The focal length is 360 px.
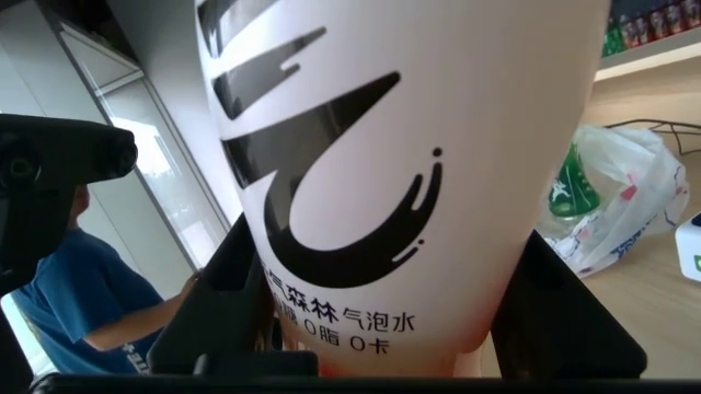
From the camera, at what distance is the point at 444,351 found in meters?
0.08

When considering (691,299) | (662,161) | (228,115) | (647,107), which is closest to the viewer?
(228,115)

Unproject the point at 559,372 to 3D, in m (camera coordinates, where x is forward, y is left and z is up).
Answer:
(0.064, -0.038, -0.032)

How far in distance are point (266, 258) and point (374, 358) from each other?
32mm

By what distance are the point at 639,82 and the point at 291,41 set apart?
3.062 ft

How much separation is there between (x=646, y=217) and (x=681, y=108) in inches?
16.95

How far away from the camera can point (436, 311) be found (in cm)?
7.1

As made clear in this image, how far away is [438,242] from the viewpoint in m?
0.06

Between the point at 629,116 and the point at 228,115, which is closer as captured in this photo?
the point at 228,115

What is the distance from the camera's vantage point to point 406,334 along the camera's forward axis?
74 mm

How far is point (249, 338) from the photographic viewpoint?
72mm

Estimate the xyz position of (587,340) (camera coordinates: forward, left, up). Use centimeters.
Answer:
(6.7, -4.6, -2.7)

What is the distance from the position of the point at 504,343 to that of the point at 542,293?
1.8 cm

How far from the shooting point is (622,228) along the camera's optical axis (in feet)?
1.36

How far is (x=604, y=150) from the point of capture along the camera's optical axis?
1.758 feet

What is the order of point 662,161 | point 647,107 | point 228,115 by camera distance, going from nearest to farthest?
point 228,115, point 662,161, point 647,107

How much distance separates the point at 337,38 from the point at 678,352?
40.9 cm

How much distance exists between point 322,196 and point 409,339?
3.8cm

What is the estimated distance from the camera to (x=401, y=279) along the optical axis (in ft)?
0.22

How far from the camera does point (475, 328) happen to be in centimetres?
8.0

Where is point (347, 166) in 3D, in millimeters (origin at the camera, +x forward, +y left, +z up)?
(56, 0, 5)

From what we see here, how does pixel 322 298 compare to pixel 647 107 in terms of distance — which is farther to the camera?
pixel 647 107

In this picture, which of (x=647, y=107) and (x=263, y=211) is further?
(x=647, y=107)
